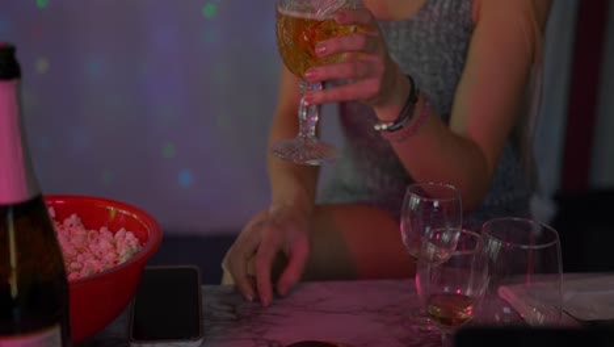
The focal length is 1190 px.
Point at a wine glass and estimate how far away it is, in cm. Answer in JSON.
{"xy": [425, 220], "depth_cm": 111.4}
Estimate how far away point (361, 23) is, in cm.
114.0
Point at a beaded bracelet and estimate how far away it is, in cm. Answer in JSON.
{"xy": [403, 112], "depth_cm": 126.5}
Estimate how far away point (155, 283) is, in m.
1.133
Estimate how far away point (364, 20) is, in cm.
114.1
